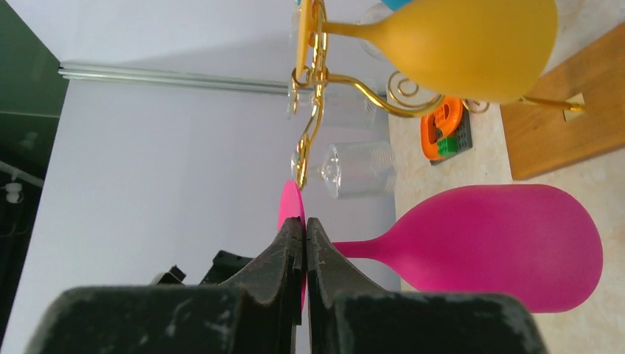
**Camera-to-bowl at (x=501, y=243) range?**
17cm

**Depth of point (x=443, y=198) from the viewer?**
19cm

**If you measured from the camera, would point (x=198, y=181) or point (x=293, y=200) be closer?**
point (x=293, y=200)

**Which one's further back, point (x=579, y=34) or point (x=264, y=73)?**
point (x=264, y=73)

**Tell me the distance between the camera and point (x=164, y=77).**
91cm

